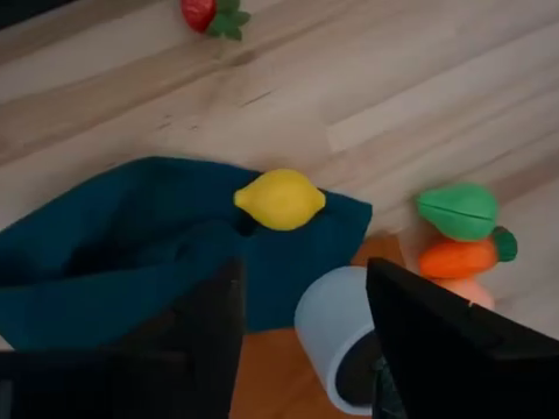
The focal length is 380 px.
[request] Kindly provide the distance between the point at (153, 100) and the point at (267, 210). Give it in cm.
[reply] 10.2 cm
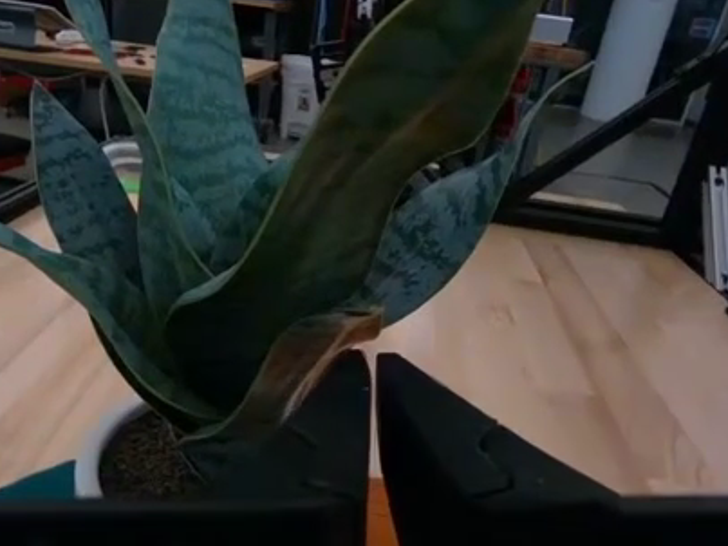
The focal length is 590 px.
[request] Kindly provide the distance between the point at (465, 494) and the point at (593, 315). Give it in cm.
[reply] 51.1 cm
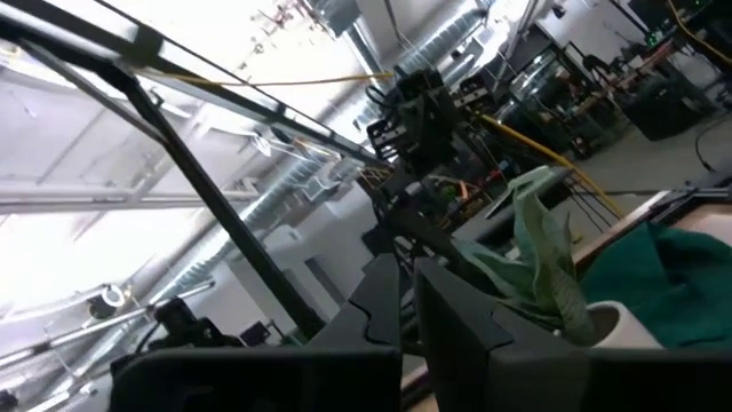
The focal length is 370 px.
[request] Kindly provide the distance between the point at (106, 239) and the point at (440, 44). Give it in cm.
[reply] 443.0 cm
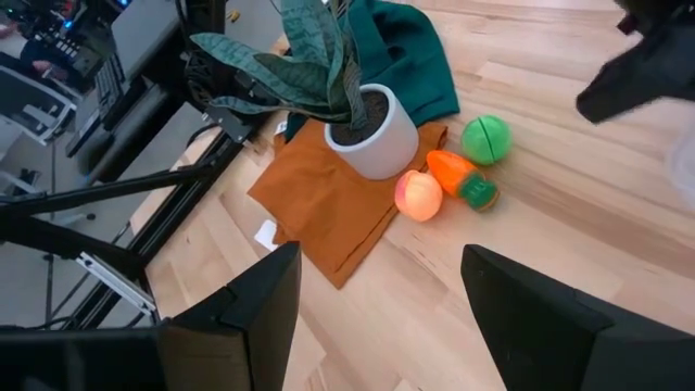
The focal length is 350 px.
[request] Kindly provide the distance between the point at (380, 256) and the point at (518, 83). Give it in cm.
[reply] 25.8 cm
